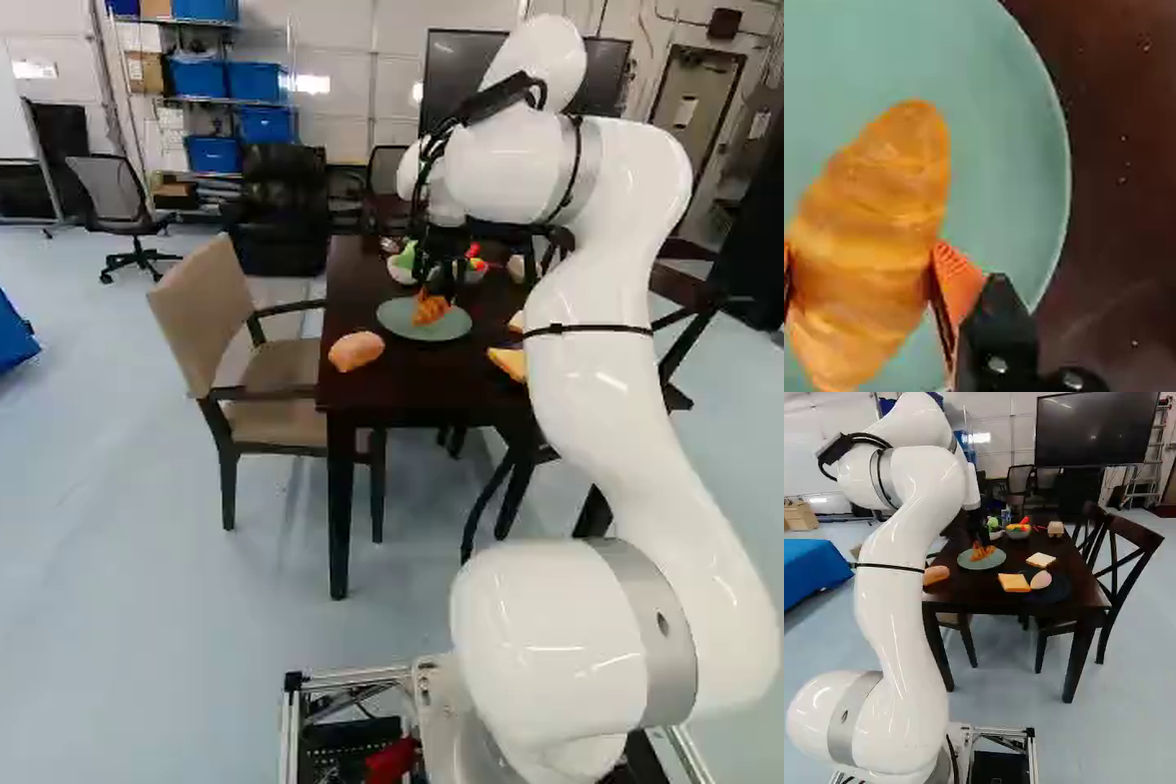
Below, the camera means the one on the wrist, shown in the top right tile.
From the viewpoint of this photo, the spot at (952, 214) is 0.24 m away.
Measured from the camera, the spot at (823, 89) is 0.22 m away.
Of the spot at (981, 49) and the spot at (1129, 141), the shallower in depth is the spot at (981, 49).
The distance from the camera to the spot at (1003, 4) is 0.23 m.
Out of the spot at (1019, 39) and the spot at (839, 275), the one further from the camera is the spot at (1019, 39).
